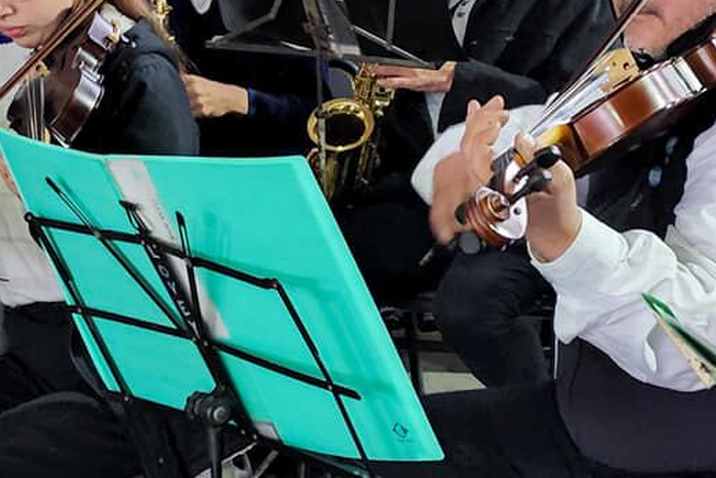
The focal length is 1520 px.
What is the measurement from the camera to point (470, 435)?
197cm

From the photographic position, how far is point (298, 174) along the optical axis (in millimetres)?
1473

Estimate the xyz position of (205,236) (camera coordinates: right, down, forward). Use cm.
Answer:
(-16, 0, 162)

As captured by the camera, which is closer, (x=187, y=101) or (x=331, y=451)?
(x=331, y=451)

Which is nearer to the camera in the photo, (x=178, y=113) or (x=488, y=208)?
(x=488, y=208)

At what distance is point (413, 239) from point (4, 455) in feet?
3.53

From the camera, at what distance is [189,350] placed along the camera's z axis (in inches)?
71.5

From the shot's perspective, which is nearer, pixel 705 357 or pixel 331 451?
pixel 705 357

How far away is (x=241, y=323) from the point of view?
1690mm

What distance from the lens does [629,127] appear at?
1665 mm

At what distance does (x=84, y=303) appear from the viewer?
6.22 ft

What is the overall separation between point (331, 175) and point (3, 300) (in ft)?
3.27

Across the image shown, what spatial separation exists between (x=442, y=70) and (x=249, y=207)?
135cm

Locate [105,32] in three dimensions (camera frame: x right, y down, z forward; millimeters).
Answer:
(-376, -308, 2255)

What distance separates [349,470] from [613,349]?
1.10ft

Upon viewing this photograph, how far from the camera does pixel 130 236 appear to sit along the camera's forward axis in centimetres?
166

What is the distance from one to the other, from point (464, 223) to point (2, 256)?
93 cm

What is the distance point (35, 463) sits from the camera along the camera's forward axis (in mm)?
2061

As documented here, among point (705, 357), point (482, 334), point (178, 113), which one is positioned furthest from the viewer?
point (482, 334)

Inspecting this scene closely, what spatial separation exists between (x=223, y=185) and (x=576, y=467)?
64cm

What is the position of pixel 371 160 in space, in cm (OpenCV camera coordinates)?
(3, -17, 324)

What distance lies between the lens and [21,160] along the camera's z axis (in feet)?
5.78

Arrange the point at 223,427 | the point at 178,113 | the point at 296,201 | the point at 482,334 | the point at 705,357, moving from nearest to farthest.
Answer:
the point at 705,357
the point at 296,201
the point at 223,427
the point at 178,113
the point at 482,334
